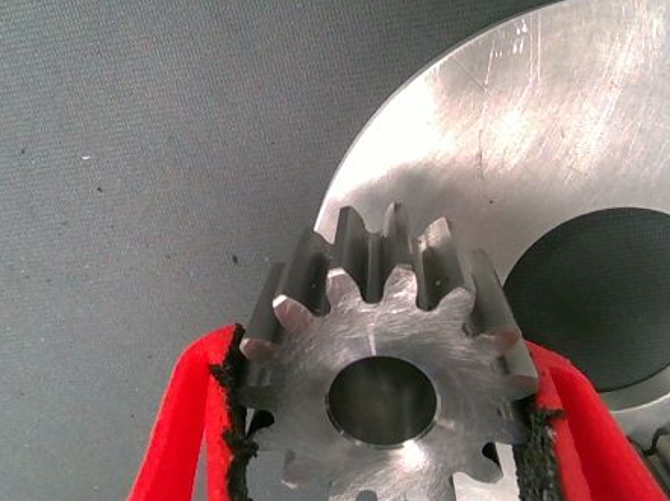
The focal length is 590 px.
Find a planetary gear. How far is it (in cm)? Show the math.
Pixel: (387, 389)
Edge pixels: (269, 411), (509, 310)
Apparent size = sqrt((509 - 269)^2 + (411 - 310)^2) = 260 px
True size ≈ 3.6 cm
Depth = focal length * true size / apparent size = 590 * 3.6 / 260 = 8.2 cm
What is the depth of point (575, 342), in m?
0.136
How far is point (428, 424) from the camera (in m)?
0.083
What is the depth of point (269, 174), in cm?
13.0
